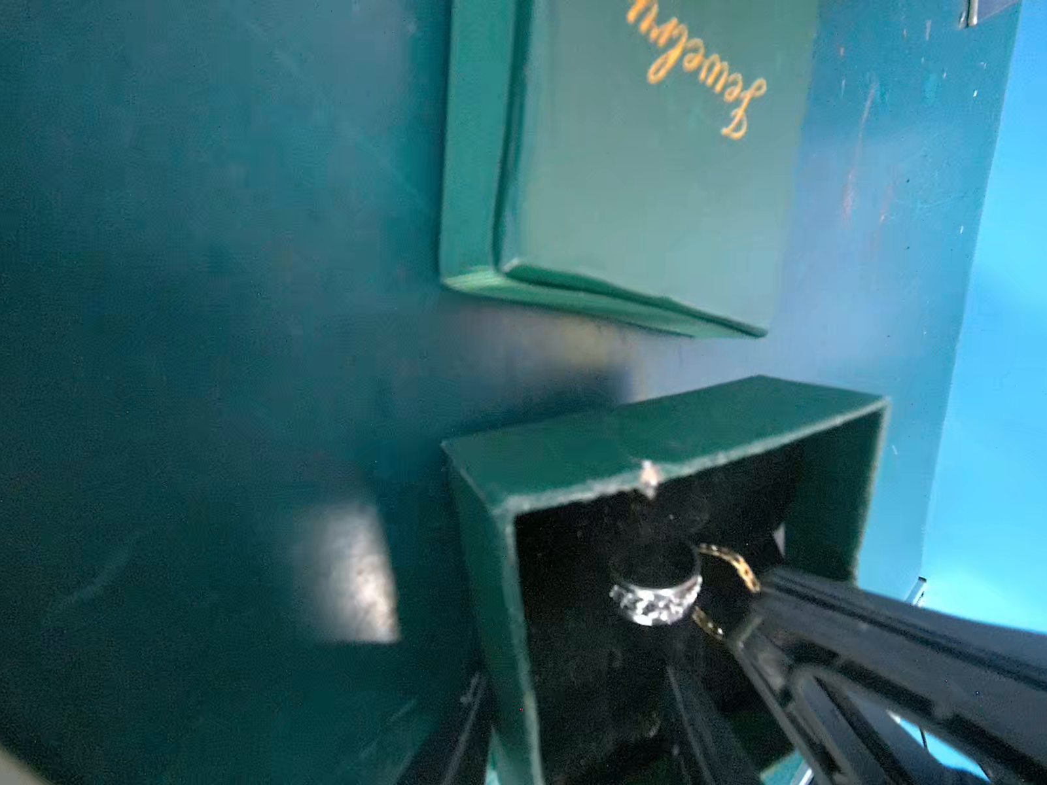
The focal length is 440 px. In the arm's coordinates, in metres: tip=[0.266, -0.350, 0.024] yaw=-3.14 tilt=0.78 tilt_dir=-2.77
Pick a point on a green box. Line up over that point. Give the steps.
Green box: pixel (614, 210)
Spot straight below the gripper: (542, 634)
Error right in the image ≈ -0.003 m
Error up in the image ≈ 0.084 m
Image right, in the arm's axes = (cos(yaw), sin(yaw)) = (cos(-3.14), sin(-3.14)) = (-1.000, -0.002)
Image up, in the arm's axes = (-sin(yaw), cos(yaw)) = (0.002, -1.000)
Move = error right * image right + error up * image up = -0.003 * (-1.000, -0.002) + 0.084 * (0.002, -1.000) = (0.003, -0.084) m
Target = tip + move = (0.266, -0.350) + (0.003, -0.084) = (0.269, -0.434) m
Distance to move = sqrt(0.003^2 + (-0.084)^2) = 0.084 m
Already lined up (within 0.02 m)? 0.084 >= 0.02, so no
